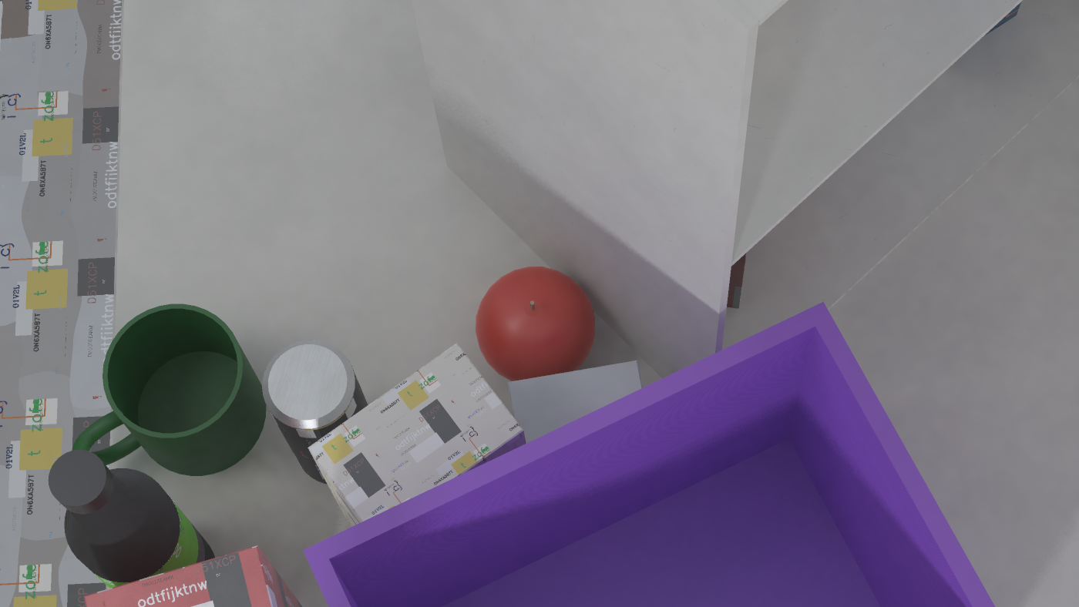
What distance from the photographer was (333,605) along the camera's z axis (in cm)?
110.9

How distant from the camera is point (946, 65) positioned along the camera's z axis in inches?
44.57

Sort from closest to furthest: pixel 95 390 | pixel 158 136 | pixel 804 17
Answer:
pixel 804 17
pixel 158 136
pixel 95 390

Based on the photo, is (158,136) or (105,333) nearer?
(158,136)

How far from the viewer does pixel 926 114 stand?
1.416m

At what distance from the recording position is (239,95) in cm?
144.8

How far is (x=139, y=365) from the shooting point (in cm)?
135.5

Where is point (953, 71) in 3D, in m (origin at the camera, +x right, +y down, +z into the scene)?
(0.269, -0.151, 1.425)

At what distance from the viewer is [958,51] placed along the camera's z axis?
44.66 inches

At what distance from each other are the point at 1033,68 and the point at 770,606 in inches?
15.57

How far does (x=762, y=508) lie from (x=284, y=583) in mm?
298

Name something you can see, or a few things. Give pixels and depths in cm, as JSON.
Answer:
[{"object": "bottle", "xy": [122, 521], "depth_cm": 117.1}, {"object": "mug", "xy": [179, 393], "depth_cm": 137.7}]

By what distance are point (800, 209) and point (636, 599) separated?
0.273 meters

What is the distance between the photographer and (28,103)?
216.5 cm

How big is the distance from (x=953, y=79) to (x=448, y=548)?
476mm

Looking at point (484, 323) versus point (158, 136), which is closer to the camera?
point (484, 323)

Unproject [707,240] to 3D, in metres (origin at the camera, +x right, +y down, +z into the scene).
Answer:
(0.083, -0.031, 1.084)

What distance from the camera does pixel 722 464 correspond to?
1332 millimetres
